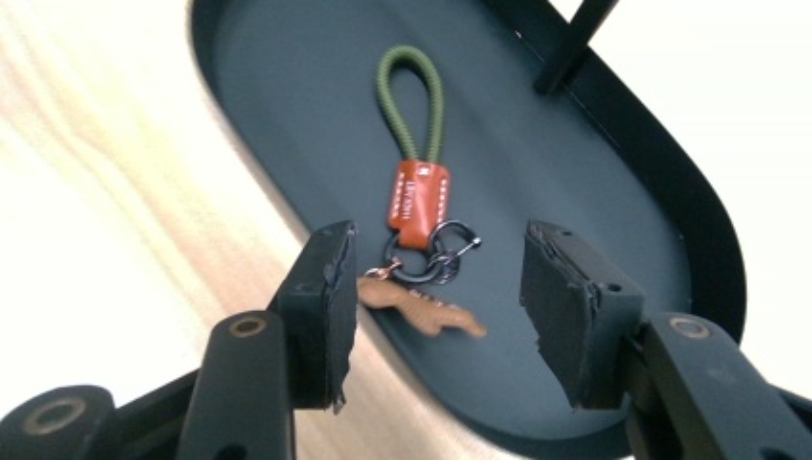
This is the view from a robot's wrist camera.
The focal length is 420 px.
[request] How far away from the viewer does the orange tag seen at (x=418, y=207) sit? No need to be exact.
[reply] 8 in
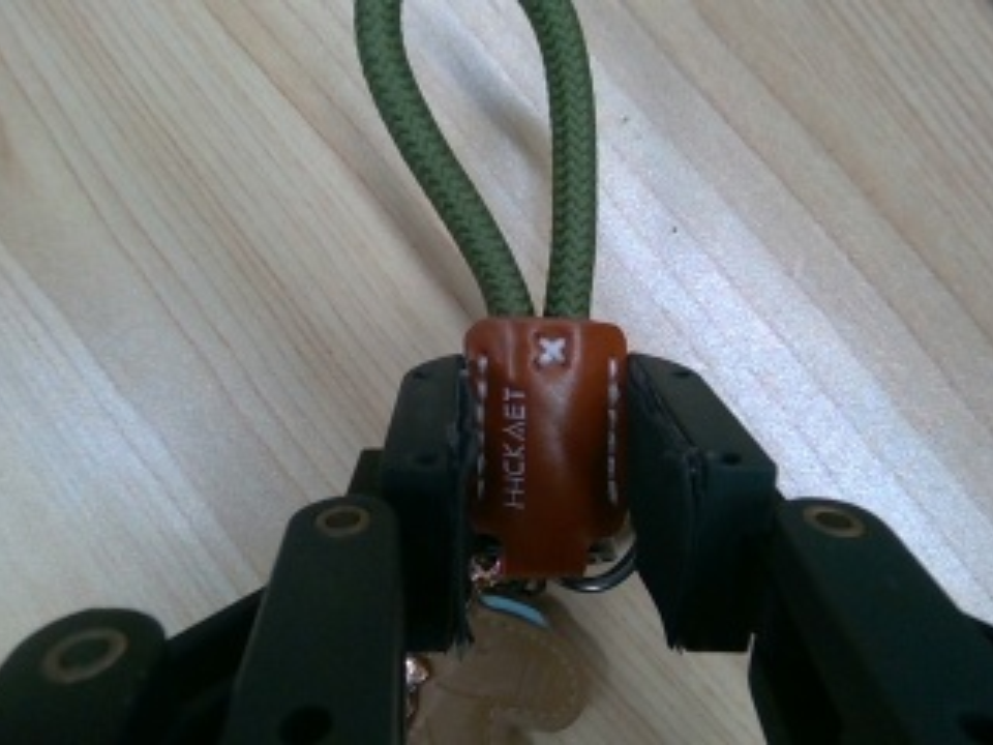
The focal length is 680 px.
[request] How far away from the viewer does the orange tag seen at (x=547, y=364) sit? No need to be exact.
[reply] 3 in
